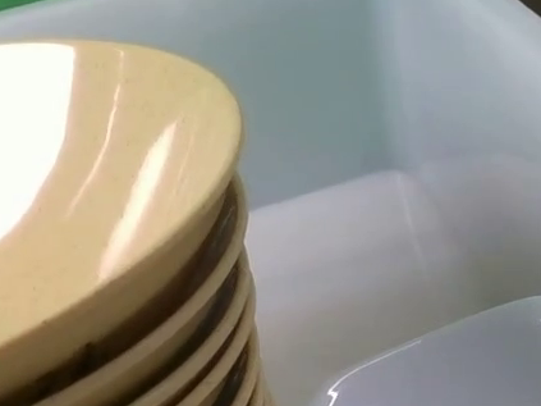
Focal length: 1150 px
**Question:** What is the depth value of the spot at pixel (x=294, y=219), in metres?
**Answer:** 0.636 m

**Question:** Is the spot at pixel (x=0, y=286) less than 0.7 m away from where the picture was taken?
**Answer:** yes

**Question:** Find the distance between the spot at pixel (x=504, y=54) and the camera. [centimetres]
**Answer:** 45.6 cm

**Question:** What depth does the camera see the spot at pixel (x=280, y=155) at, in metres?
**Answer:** 0.651 m

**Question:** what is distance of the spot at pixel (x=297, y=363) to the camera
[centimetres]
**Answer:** 52.8 cm

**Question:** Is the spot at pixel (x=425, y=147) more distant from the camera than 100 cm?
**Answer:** no

